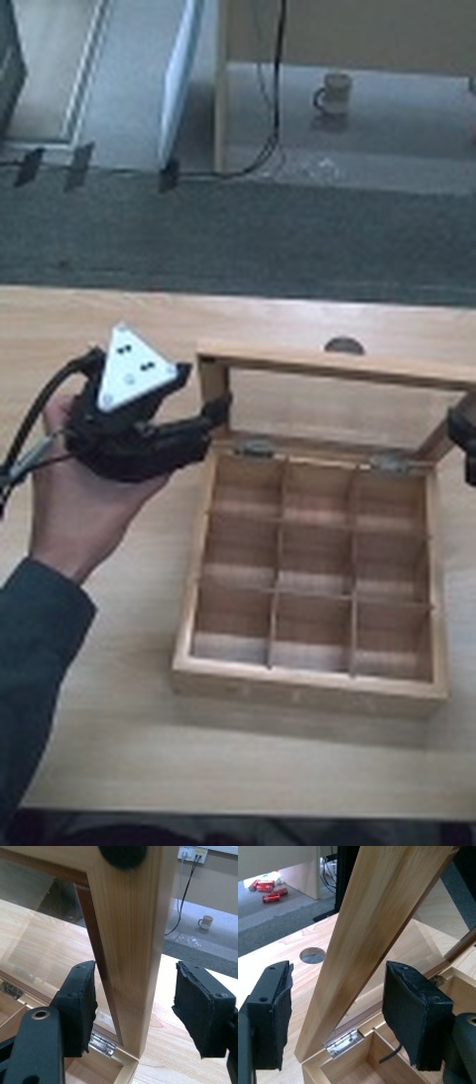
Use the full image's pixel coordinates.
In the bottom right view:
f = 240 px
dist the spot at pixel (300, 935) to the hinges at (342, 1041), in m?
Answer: roughly 0.305 meters
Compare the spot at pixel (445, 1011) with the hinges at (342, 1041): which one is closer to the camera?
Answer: the spot at pixel (445, 1011)
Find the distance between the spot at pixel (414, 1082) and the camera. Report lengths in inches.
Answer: roughly 9.1 inches
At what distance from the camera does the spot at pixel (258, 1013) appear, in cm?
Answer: roughly 6.9 centimeters
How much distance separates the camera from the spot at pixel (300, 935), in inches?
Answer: roughly 19.3 inches
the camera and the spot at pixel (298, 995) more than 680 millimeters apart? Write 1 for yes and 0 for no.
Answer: 0
